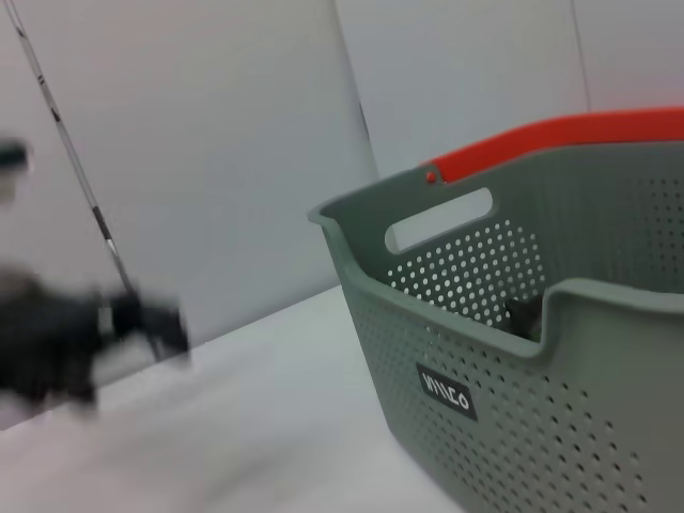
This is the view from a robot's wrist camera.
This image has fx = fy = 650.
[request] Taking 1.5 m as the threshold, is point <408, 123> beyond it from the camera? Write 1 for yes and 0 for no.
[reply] 0
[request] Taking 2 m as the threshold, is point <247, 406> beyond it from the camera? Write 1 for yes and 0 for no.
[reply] 0
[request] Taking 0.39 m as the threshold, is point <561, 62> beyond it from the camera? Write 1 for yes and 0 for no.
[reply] 1
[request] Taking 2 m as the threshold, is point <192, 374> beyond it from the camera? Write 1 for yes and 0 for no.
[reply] 0
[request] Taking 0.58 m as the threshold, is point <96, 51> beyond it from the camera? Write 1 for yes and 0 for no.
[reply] 1
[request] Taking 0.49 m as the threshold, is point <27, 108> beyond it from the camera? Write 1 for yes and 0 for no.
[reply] 1
